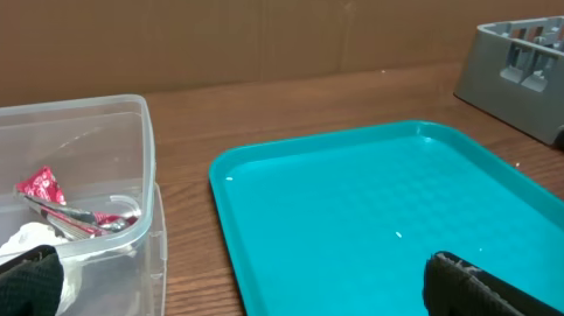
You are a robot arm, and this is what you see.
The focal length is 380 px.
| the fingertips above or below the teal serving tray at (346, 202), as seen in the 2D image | below |
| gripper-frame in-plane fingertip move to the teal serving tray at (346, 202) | right by 10 cm, down by 15 cm |
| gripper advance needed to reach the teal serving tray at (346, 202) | 23 cm |
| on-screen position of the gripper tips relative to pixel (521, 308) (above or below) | above |
